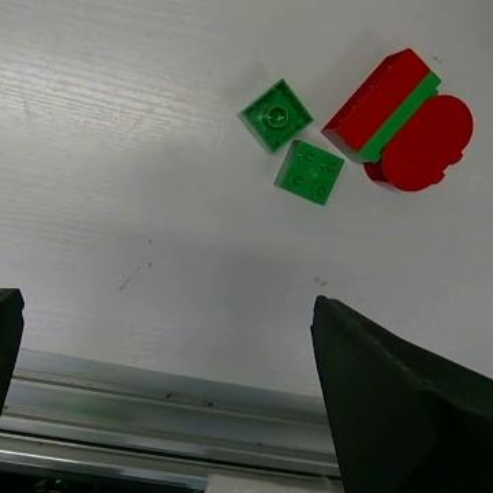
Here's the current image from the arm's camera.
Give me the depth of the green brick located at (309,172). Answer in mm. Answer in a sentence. The distance from the camera to the green brick located at (309,172) is 333 mm.
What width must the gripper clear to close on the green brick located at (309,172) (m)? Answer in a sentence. From the image, the width of the green brick located at (309,172) is estimated at 0.034 m.
